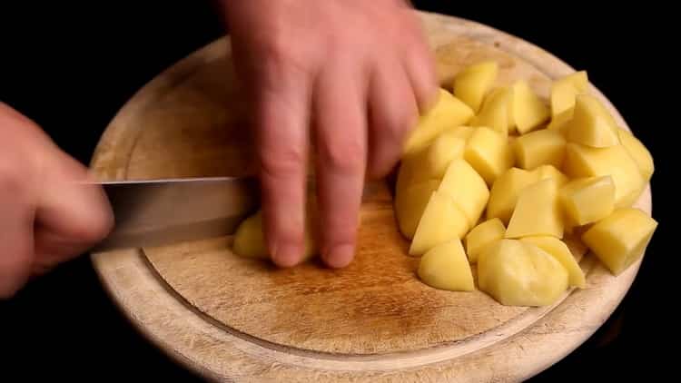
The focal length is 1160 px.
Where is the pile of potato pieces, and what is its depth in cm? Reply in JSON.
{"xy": [519, 188], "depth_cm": 63.0}
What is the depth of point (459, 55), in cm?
74.5
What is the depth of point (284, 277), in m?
0.621
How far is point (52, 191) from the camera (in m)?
0.531
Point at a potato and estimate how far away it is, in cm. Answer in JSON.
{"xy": [520, 274], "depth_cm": 59.5}
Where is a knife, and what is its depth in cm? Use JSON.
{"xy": [176, 210], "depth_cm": 62.2}
